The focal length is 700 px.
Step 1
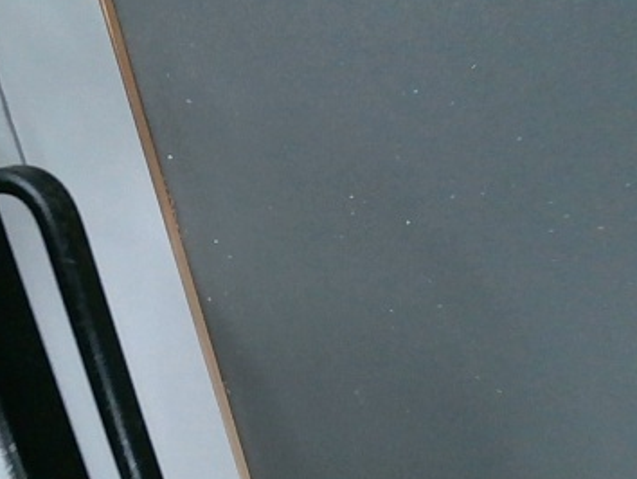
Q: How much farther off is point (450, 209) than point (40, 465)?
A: 5 inches
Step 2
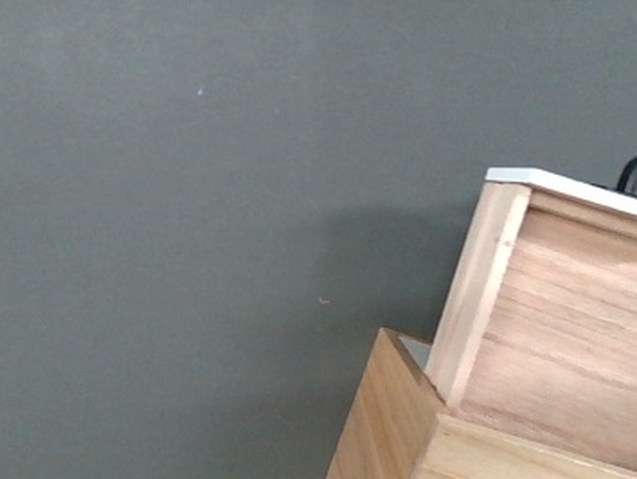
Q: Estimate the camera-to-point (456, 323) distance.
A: 18 inches
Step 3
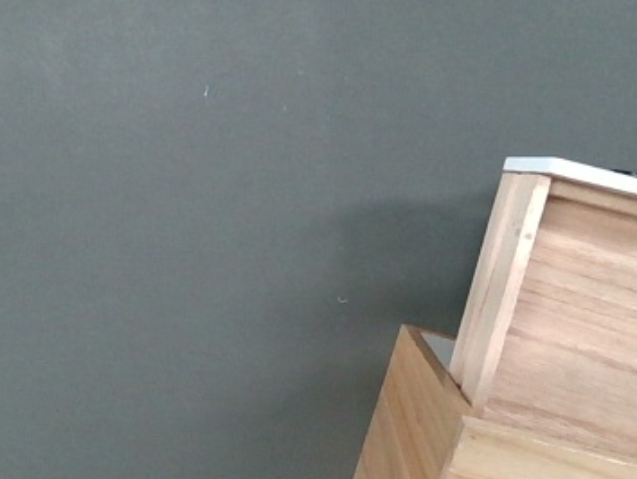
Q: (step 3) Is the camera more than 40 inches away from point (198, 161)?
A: no
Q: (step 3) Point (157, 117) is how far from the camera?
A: 22 inches
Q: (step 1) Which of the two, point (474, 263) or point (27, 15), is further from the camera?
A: point (474, 263)
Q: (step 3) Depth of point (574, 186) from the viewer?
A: 16 inches
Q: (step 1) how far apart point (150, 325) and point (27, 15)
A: 5 inches
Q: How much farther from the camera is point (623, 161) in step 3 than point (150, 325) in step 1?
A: 11 inches
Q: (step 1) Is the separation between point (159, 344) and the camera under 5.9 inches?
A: no
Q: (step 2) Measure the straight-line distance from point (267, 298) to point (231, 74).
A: 7 inches
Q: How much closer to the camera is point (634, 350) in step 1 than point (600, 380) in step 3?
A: 6 inches
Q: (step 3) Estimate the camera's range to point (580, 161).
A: 23 inches
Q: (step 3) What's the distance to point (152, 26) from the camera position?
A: 22 inches
